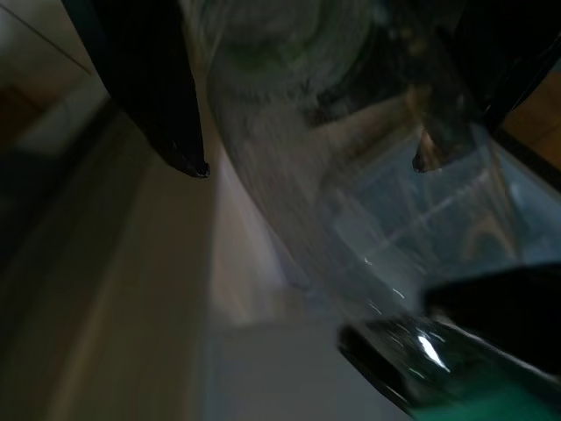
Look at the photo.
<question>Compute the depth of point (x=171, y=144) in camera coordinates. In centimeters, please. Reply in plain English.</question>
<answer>9.3 centimeters from the camera.</answer>
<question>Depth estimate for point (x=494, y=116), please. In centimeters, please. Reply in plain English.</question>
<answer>It's about 8.0 centimeters away.</answer>
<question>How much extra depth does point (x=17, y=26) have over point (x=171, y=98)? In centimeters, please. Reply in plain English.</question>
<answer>62.2 centimeters, approximately.</answer>
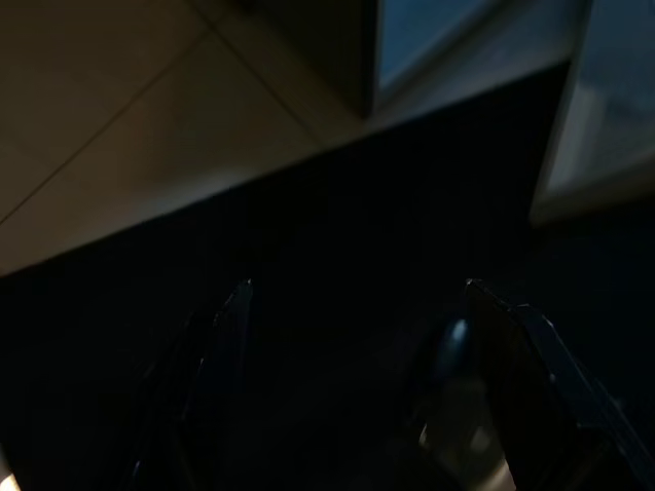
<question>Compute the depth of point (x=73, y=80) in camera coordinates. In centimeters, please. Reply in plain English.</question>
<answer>76.3 centimeters from the camera.</answer>
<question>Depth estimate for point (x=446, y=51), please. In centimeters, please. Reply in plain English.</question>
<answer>It's about 63.8 centimeters away.</answer>
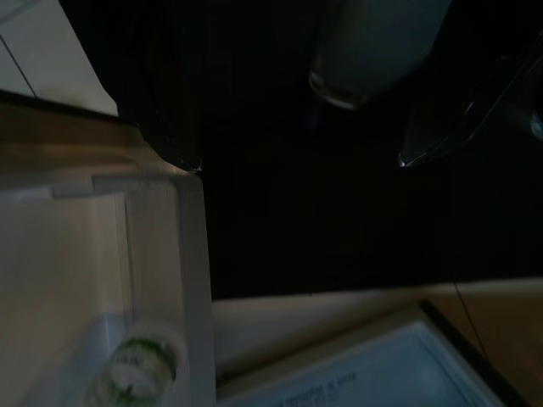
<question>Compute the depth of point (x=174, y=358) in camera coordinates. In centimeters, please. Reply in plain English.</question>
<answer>30.0 centimeters from the camera.</answer>
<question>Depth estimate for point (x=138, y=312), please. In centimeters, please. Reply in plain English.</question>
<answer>It's about 34.1 centimeters away.</answer>
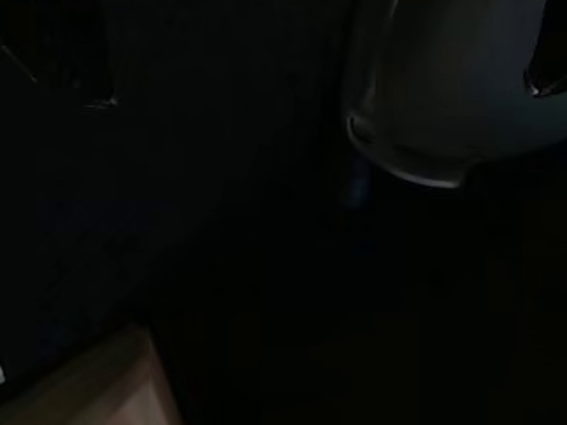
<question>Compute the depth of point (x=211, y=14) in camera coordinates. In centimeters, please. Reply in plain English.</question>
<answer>62.9 centimeters from the camera.</answer>
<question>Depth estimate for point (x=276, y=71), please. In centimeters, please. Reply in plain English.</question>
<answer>It's about 62.6 centimeters away.</answer>
